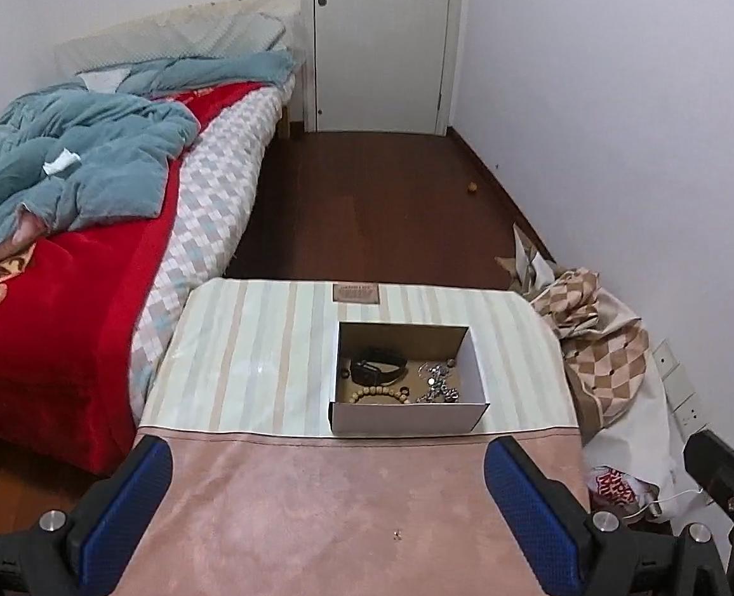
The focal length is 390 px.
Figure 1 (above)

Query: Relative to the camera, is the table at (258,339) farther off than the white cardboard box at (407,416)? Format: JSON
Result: {"answer": true}
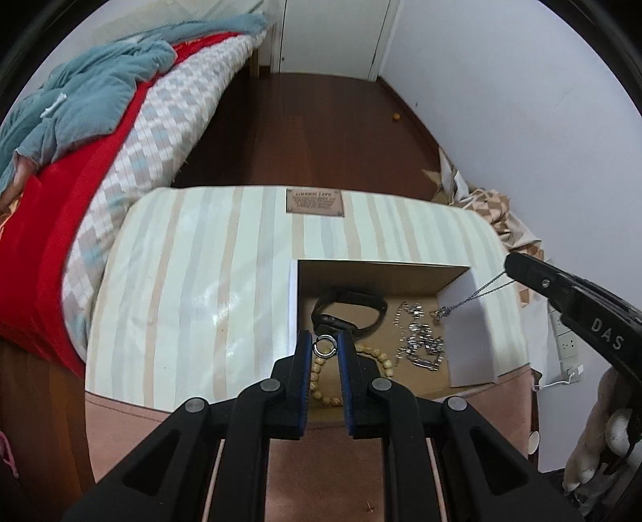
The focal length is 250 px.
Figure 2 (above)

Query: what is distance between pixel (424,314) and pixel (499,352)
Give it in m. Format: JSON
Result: {"answer_m": 0.14}
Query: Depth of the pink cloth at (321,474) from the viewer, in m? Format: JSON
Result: {"answer_m": 0.18}
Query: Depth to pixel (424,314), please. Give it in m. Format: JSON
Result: {"answer_m": 0.26}
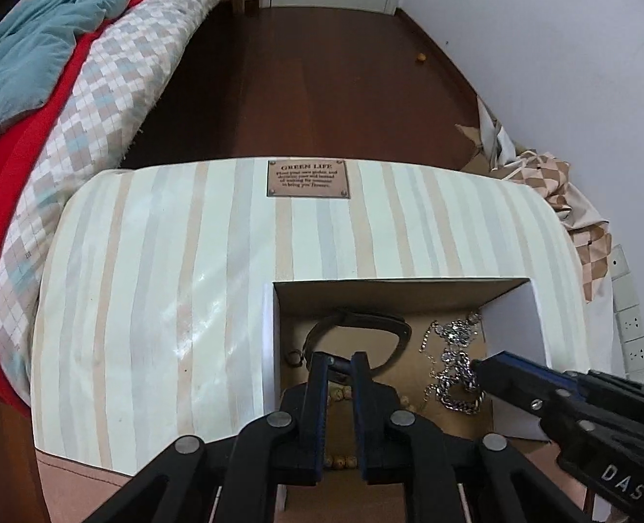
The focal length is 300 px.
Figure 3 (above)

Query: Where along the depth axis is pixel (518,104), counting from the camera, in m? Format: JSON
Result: {"answer_m": 0.83}
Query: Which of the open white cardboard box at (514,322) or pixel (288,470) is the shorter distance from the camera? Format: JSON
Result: {"answer": "pixel (288,470)"}
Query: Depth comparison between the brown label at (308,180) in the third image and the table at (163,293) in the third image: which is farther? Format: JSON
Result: {"answer": "brown label"}
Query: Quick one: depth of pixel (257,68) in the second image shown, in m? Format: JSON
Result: {"answer_m": 1.42}
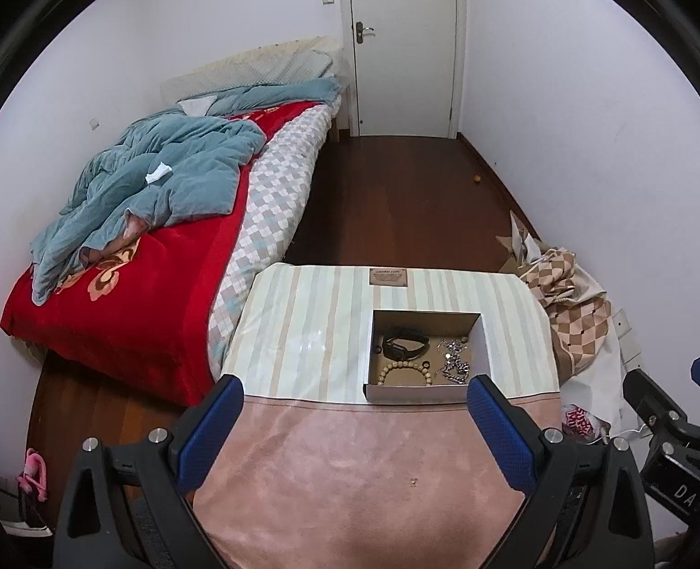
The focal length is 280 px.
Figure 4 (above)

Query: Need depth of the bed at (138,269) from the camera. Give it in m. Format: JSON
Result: {"answer_m": 0.54}
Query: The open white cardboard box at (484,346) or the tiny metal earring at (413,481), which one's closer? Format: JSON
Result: {"answer": "tiny metal earring"}
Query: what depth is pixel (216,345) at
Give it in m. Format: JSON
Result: {"answer_m": 0.46}
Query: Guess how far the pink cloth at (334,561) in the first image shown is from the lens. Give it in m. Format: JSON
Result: {"answer_m": 0.34}
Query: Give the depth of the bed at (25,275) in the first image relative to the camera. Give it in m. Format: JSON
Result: {"answer_m": 0.54}
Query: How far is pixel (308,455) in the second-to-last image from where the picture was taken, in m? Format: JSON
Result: {"answer_m": 0.07}
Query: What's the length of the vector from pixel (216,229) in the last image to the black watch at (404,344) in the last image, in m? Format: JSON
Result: {"answer_m": 0.50}
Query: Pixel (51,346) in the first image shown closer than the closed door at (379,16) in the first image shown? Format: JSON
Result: {"answer": true}
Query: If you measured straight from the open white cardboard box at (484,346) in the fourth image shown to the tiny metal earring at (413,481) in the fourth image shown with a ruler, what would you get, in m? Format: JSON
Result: {"answer_m": 0.22}
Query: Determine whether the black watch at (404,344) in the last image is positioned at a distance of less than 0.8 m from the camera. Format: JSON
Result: {"answer": true}
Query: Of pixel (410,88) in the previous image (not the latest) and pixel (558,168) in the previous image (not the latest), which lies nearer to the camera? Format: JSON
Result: {"answer": "pixel (558,168) in the previous image (not the latest)"}
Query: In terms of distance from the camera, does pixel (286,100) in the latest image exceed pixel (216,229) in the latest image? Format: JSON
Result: {"answer": true}
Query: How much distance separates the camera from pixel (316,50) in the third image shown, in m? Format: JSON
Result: {"answer_m": 1.18}
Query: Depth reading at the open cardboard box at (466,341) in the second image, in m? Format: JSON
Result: {"answer_m": 0.22}
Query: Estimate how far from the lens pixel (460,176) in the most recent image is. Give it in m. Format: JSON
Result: {"answer_m": 1.68}
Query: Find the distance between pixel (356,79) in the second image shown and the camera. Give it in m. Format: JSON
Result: {"answer_m": 1.69}
